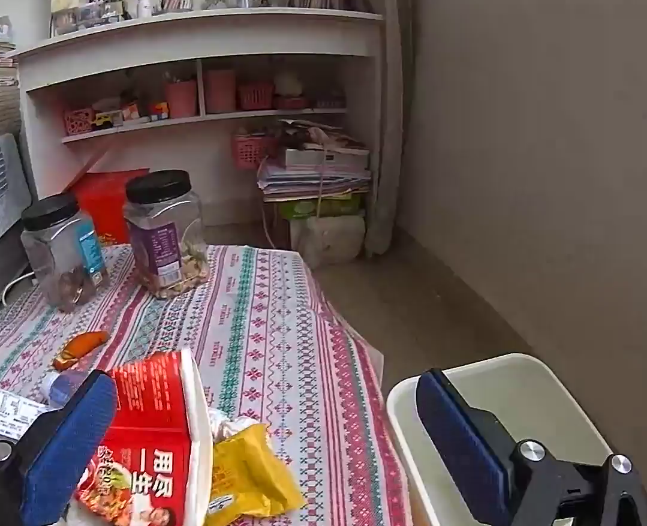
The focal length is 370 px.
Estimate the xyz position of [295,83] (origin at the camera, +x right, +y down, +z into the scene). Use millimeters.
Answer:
(-75, -573, 1084)

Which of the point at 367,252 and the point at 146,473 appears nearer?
the point at 146,473

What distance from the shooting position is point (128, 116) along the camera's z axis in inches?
39.00

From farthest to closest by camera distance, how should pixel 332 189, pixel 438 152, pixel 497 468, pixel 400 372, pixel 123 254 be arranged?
1. pixel 332 189
2. pixel 438 152
3. pixel 400 372
4. pixel 123 254
5. pixel 497 468

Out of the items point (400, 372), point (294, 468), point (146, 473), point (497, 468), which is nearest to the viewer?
point (497, 468)

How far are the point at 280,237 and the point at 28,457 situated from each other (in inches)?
44.26

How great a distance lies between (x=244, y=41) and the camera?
789 mm

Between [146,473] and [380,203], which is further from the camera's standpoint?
[380,203]

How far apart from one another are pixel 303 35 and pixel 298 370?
2.716ft

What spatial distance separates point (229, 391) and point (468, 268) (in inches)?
28.36

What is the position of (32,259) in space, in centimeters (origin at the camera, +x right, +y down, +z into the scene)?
(-42.2, -0.8, 41.9)

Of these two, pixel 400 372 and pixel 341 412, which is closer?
pixel 341 412

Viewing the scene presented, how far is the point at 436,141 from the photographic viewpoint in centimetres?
95.2

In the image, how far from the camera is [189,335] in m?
0.43

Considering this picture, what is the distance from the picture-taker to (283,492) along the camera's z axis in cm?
23.3

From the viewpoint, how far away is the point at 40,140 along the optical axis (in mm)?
778

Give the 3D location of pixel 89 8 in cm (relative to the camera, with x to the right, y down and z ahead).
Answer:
(-70.3, -83.1, 78.9)

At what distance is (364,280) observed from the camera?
3.511ft

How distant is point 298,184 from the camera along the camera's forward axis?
3.341ft

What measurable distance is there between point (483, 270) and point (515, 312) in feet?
0.46

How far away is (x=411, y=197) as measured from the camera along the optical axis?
43.84 inches

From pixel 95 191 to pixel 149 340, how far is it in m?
0.77

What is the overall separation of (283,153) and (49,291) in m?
0.74
